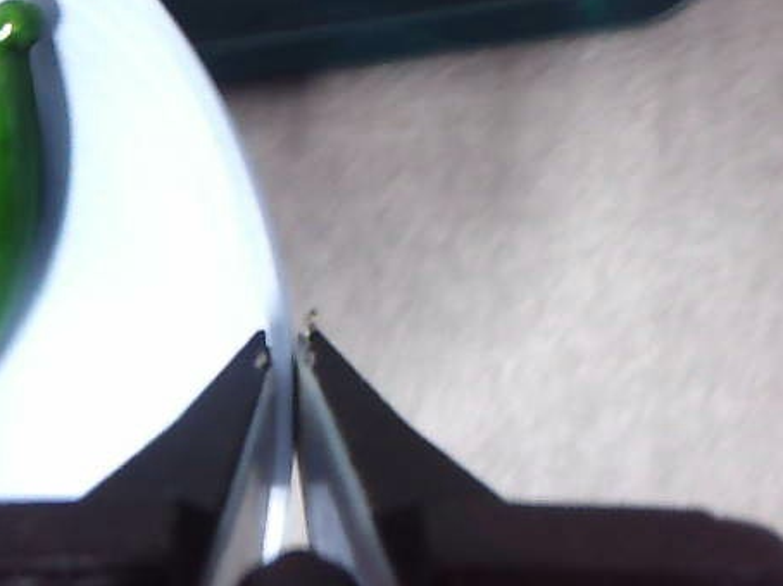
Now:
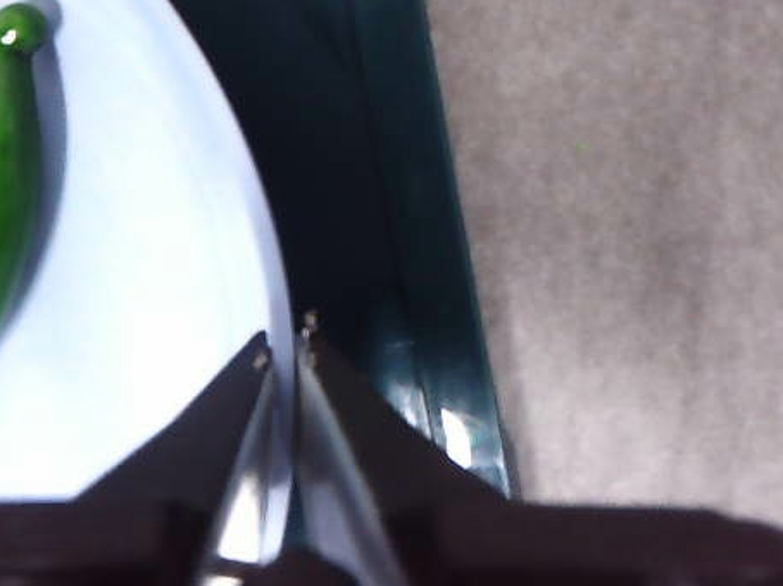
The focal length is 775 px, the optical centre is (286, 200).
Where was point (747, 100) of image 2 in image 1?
out of view
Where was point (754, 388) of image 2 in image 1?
out of view
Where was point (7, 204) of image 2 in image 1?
moved
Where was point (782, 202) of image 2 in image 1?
out of view
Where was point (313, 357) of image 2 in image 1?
on the gripper
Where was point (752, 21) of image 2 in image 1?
out of view
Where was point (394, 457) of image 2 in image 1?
on the gripper
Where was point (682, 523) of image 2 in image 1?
on the gripper
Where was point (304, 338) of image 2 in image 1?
on the gripper
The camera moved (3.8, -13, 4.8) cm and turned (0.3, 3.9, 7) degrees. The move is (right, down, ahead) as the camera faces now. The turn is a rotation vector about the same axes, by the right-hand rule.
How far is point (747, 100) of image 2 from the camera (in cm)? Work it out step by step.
In image 1: out of view, so can't triangulate
Estimated depth ≈ 12.2 cm
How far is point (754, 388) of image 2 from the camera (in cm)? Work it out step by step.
In image 1: out of view, so can't triangulate
Estimated depth ≈ 12.6 cm
